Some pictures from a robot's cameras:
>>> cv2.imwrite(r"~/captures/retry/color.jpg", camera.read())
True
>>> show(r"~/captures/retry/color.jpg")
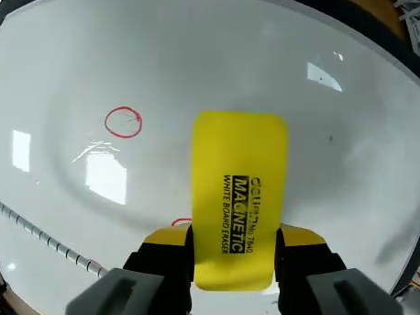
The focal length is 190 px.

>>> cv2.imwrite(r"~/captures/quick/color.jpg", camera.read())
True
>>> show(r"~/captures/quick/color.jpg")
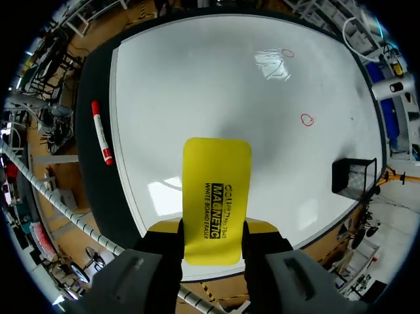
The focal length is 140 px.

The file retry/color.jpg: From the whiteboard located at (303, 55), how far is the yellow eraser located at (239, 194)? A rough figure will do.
~14cm
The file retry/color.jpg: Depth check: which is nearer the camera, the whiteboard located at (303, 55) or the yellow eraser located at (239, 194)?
the yellow eraser
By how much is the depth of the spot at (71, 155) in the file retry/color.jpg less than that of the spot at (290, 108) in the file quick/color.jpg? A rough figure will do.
6cm
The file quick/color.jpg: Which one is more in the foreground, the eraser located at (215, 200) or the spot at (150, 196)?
the eraser located at (215, 200)
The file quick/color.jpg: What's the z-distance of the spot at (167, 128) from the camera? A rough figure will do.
~20cm
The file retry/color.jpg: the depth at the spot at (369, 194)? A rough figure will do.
~16cm
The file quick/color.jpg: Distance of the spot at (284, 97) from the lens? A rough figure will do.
~21cm
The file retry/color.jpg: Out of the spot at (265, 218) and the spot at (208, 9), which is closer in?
the spot at (265, 218)
